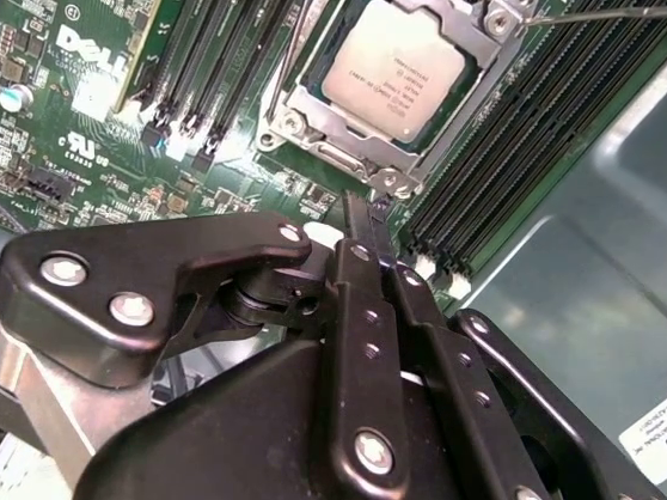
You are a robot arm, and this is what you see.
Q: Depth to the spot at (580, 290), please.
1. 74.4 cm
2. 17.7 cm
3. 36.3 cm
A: 2. 17.7 cm
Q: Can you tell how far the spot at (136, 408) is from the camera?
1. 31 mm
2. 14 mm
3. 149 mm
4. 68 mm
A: 4. 68 mm
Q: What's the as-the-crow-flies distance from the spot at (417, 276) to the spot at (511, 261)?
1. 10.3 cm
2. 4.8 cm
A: 1. 10.3 cm
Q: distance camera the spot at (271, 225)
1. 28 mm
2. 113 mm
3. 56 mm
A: 2. 113 mm
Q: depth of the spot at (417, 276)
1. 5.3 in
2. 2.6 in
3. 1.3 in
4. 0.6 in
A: 1. 5.3 in
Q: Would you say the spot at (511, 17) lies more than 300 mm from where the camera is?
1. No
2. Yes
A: 1. No
